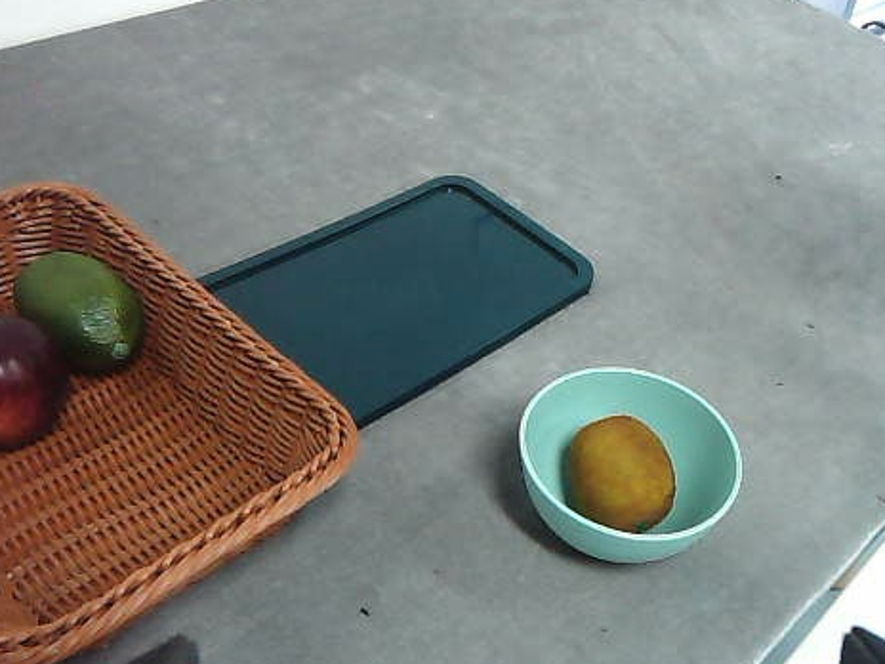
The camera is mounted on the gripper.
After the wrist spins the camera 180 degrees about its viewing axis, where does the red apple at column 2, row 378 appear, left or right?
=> right
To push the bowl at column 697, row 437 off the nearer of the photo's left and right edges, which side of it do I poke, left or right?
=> left
